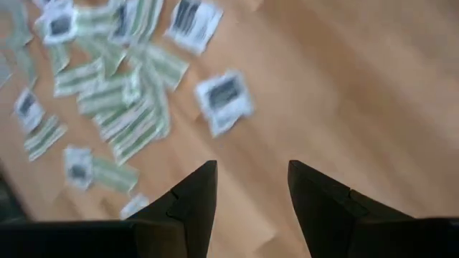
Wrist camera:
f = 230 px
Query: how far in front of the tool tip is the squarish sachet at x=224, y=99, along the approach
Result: 13.4 cm
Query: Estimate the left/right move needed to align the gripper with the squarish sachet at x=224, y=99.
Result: Left: 2.1 cm
